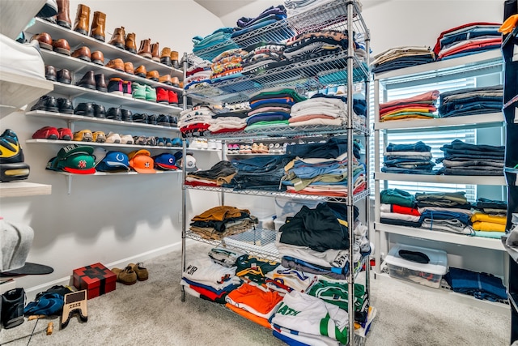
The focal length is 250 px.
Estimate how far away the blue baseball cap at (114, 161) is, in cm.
220.3
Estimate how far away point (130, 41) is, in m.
2.326
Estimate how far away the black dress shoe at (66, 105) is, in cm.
196.6
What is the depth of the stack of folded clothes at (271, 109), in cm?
157.6
